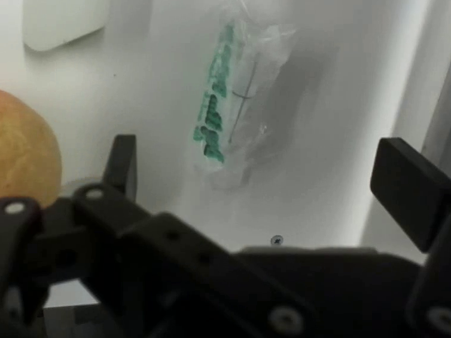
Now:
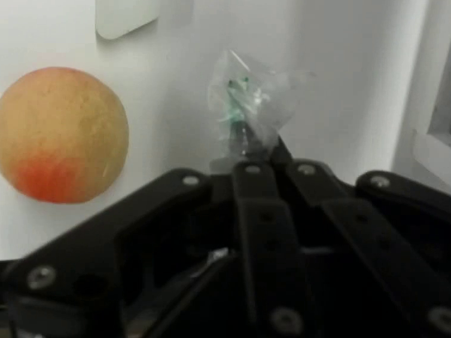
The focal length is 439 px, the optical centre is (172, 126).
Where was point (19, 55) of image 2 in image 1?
out of view
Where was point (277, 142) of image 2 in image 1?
on the gripper
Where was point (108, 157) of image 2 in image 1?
hidden
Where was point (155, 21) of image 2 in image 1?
[101, 30]
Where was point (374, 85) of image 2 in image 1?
[357, 117]
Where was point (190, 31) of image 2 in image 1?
[146, 44]
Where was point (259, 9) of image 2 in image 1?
[232, 23]
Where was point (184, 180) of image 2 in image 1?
on the gripper
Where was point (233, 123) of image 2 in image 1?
moved
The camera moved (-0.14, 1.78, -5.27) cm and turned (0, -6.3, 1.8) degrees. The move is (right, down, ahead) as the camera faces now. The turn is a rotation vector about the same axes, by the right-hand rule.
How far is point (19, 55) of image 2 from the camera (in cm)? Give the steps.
In image 1: out of view, so can't triangulate
Estimated depth ≈ 25.7 cm
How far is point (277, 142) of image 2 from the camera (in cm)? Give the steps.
In image 1: it moves with the camera, so can't triangulate
Estimated depth ≈ 14.8 cm
